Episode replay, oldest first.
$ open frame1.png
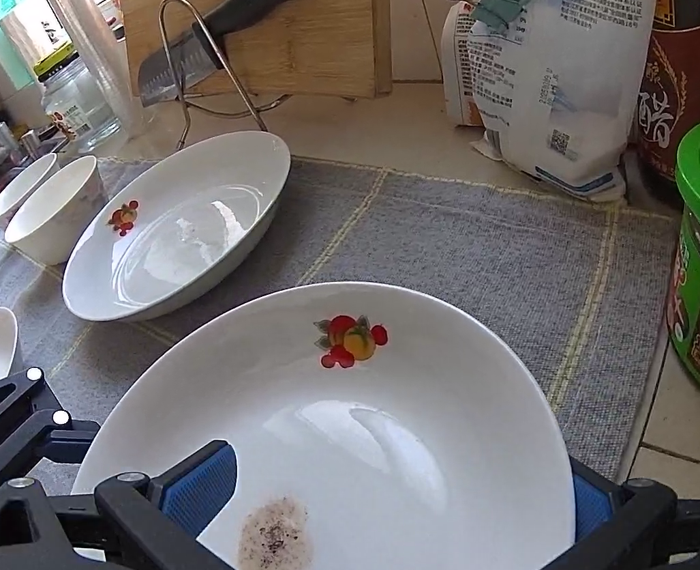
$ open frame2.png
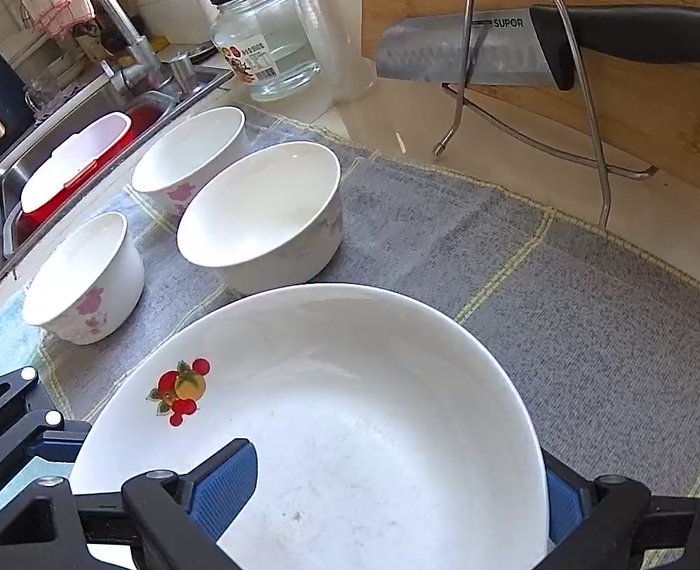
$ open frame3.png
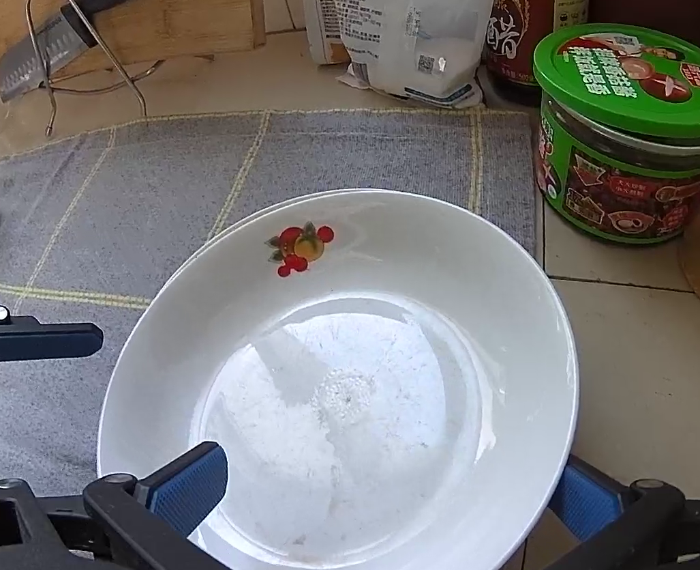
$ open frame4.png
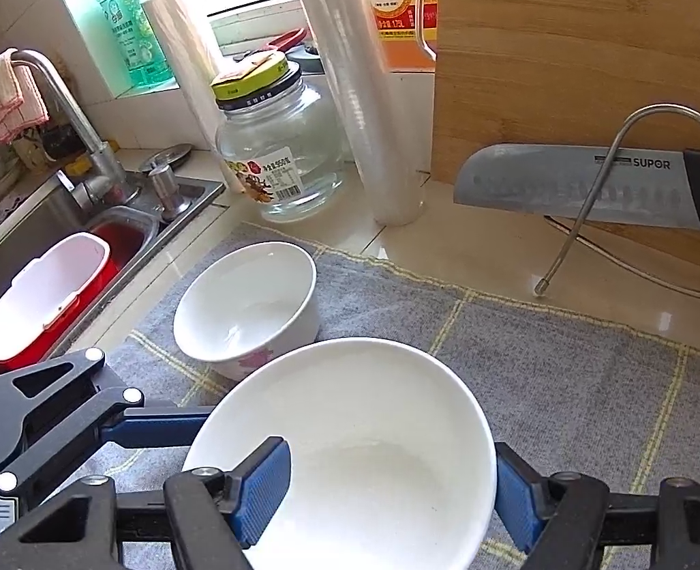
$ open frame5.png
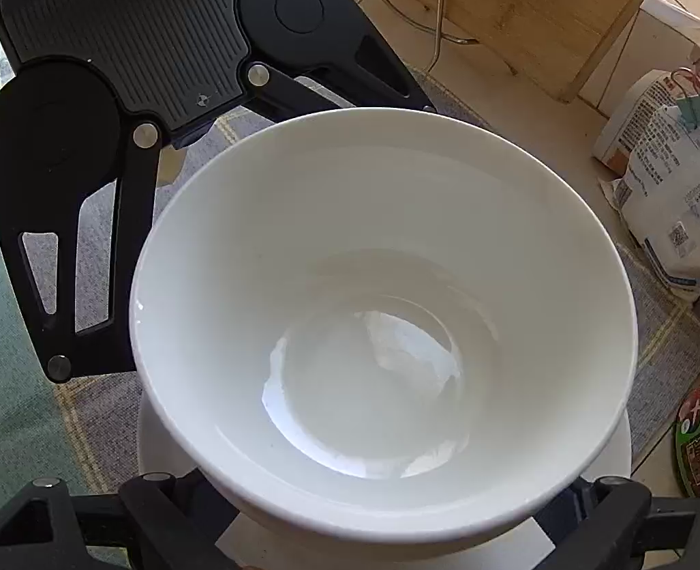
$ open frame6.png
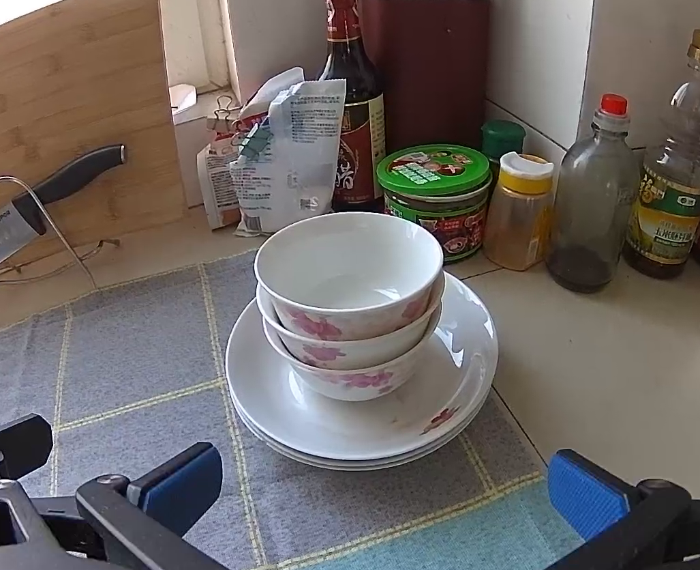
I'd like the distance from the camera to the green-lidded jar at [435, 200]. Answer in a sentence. The depth at the green-lidded jar at [435, 200] is 42.4 centimeters.
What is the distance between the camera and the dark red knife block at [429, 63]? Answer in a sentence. The estimated depth of the dark red knife block at [429, 63] from the camera is 46.6 centimeters.
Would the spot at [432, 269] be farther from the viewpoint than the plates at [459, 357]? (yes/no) No.
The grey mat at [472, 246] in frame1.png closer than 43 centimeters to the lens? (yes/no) Yes.
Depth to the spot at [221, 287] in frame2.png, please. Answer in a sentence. Seen from the camera, the spot at [221, 287] in frame2.png lies at a depth of 35.0 centimeters.
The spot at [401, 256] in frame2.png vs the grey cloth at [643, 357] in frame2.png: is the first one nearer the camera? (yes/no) No.
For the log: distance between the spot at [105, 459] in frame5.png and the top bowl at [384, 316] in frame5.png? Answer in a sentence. The estimated distance from the top bowl at [384, 316] in frame5.png to the spot at [105, 459] in frame5.png is 14.7 centimeters.
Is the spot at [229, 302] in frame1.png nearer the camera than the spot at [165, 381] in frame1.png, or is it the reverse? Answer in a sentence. Of the spot at [229, 302] in frame1.png and the spot at [165, 381] in frame1.png, the lower depth value goes to the spot at [165, 381] in frame1.png.
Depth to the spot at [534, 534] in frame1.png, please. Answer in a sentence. Relative to the camera, the spot at [534, 534] in frame1.png sits at a depth of 10.4 centimeters.
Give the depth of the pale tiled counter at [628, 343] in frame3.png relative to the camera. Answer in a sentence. The pale tiled counter at [628, 343] in frame3.png lies at roughly 20.7 centimeters from the camera.
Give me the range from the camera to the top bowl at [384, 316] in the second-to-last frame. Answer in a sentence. The estimated depth of the top bowl at [384, 316] in the second-to-last frame from the camera is 14.0 centimeters.
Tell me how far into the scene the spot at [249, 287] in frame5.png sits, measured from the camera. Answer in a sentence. Relative to the camera, the spot at [249, 287] in frame5.png sits at a depth of 12.8 centimeters.
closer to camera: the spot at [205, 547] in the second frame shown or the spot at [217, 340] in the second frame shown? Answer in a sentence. Between the spot at [205, 547] in the second frame shown and the spot at [217, 340] in the second frame shown, the one closer to the camera is the spot at [205, 547] in the second frame shown.
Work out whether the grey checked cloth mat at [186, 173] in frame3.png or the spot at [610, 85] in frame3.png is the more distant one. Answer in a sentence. Of the grey checked cloth mat at [186, 173] in frame3.png and the spot at [610, 85] in frame3.png, the one with the larger depth is the grey checked cloth mat at [186, 173] in frame3.png.
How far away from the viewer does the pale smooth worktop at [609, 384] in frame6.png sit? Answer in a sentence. The distance between the camera and the pale smooth worktop at [609, 384] in frame6.png comes out to 34.2 centimeters.
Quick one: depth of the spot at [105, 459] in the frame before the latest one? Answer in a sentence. The spot at [105, 459] in the frame before the latest one lies at roughly 19.7 centimeters from the camera.
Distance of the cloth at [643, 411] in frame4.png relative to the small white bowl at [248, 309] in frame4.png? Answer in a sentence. Going straight from the small white bowl at [248, 309] in frame4.png to the cloth at [643, 411] in frame4.png covers 29.2 centimeters.
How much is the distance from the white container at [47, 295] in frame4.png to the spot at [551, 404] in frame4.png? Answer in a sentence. The distance of the white container at [47, 295] in frame4.png from the spot at [551, 404] in frame4.png is about 63.2 centimeters.
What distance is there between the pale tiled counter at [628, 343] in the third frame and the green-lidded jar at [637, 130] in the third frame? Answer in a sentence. Measured in 3D, the distance from the pale tiled counter at [628, 343] in the third frame to the green-lidded jar at [637, 130] in the third frame is 9.6 centimeters.
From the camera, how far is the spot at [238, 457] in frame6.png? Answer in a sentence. The range from the camera to the spot at [238, 457] in frame6.png is 32.3 centimeters.
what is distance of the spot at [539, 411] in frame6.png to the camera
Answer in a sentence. From the lens, the spot at [539, 411] in frame6.png is about 33.0 centimeters away.
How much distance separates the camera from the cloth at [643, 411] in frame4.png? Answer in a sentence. The distance between the lens and the cloth at [643, 411] in frame4.png is 25.0 centimeters.
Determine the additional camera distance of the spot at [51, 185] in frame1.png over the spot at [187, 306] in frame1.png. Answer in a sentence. Measured from the camera, the spot at [51, 185] in frame1.png sits behind the spot at [187, 306] in frame1.png by 13.8 centimeters.
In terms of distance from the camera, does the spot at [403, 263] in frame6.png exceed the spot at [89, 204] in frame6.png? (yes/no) No.
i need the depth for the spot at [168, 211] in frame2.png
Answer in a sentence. The distance between the camera and the spot at [168, 211] in frame2.png comes out to 41.0 centimeters.
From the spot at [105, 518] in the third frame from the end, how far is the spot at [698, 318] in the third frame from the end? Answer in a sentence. Between the spot at [105, 518] in the third frame from the end and the spot at [698, 318] in the third frame from the end, the distance is 33.9 centimeters.
